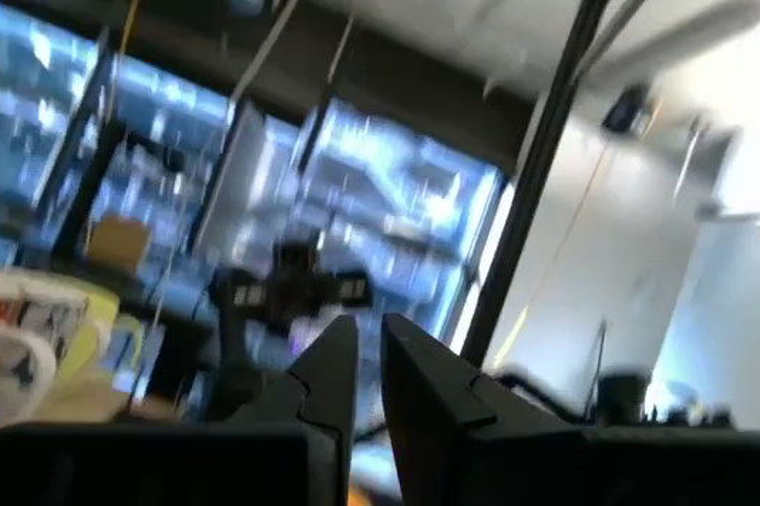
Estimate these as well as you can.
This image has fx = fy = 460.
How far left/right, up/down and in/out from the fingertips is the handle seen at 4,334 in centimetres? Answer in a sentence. The three-part move needed to put the fingertips on the handle seen at 4,334 is 19.1 cm left, 7.4 cm down and 12.8 cm forward.
